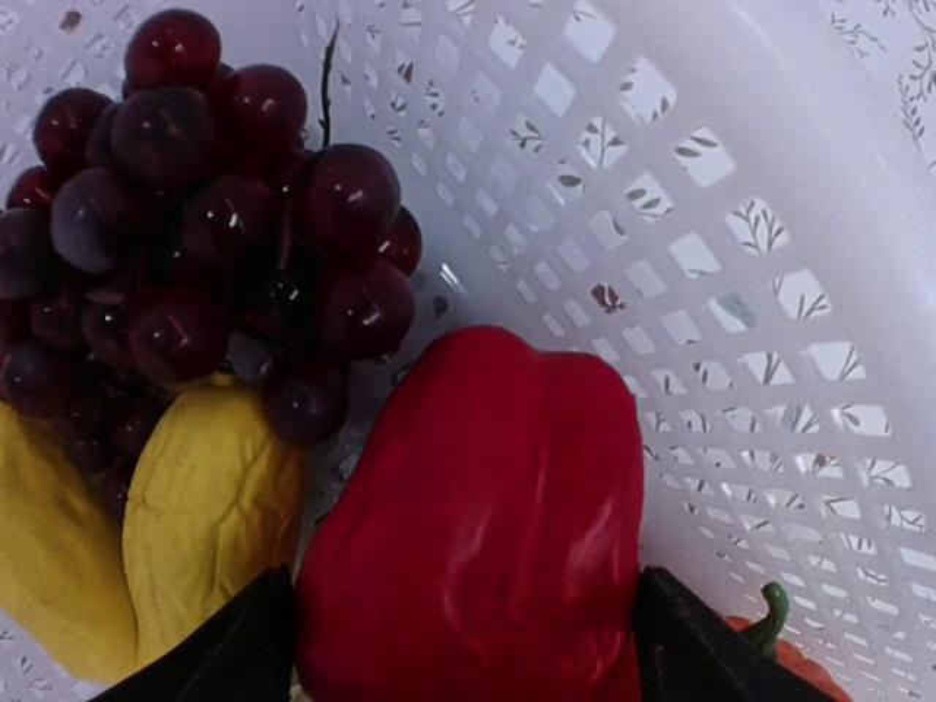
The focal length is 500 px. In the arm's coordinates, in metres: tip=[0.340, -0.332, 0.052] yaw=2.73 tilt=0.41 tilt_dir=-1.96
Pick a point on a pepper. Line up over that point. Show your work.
Pepper: at (470, 571)
Spot straight below the gripper: (465, 596)
Offset right in the picture ≈ 0.001 m
Offset up in the picture ≈ 0.016 m
Picture right, in the arm's axes = (cos(yaw), sin(yaw)) = (cos(2.73), sin(2.73)) = (-0.916, 0.400)
Picture up, in the arm's axes = (-sin(yaw), cos(yaw)) = (-0.400, -0.916)
Move = offset right * picture right + offset up * picture up = 0.001 * (-0.916, 0.400) + 0.016 * (-0.400, -0.916) = (-0.007, -0.014) m
New position = tip + move = (0.340, -0.332) + (-0.007, -0.014) = (0.333, -0.346) m
Distance to move = sqrt((-0.007)^2 + (-0.014)^2) = 0.016 m
Lined up before moving (within 0.02 m)? 0.016 < 0.02, so yes
